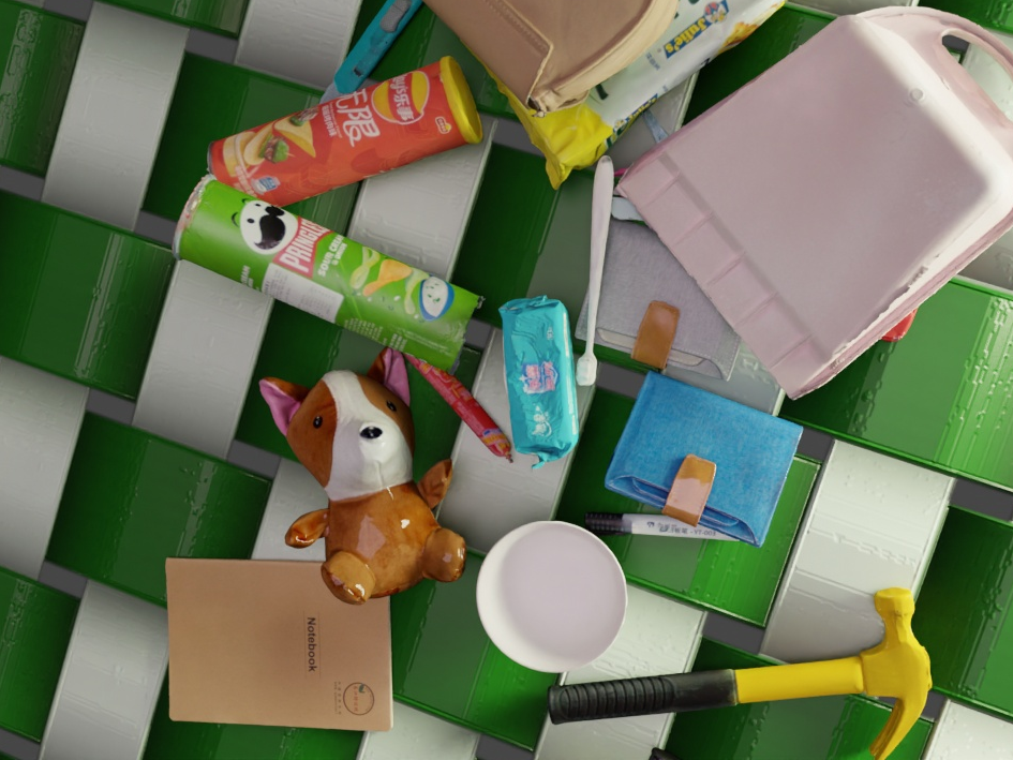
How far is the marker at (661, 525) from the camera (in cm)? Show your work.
Edges: (588, 530), (733, 537)
True size across the line of sight ≈ 11.7 cm
Size in the image = √((733 - 588)² + (537 - 530)²) = 145 px
Focal length ≈ 980 px
Distance = focal length × true size / size in the image = 980 × 11.7 / 145 = 79.1 cm
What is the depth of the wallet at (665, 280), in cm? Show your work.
Edges: (599, 298), (739, 340)
True size across the line of sight ≈ 11.6 cm
Size in the image = √((739 - 599)² + (340 - 298)²) = 146 px
Distance = focal length × true size / size in the image = 980 × 11.6 / 146 = 77.9 cm
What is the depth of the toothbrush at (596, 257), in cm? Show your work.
Edges: (606, 156), (584, 386)
True size across the line of sight ≈ 18.0 cm
Size in the image = √((606 - 584)² + (386 - 156)²) = 231 px
Distance = focal length × true size / size in the image = 980 × 18.0 / 231 = 76.4 cm
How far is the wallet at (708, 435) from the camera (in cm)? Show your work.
Edges: (623, 429), (782, 488)
True size across the line of sight ≈ 13.3 cm
Size in the image = √((782 - 623)² + (488 - 429)²) = 170 px
Distance = focal length × true size / size in the image = 980 × 13.3 / 170 = 76.7 cm
